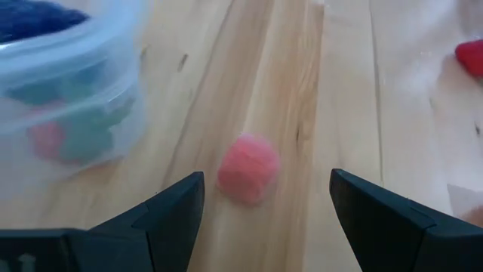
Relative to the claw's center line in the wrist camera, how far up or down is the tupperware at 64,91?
Offset is 4.5 centimetres up.
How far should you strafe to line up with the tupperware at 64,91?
Best guess: 5.8 centimetres to the left.
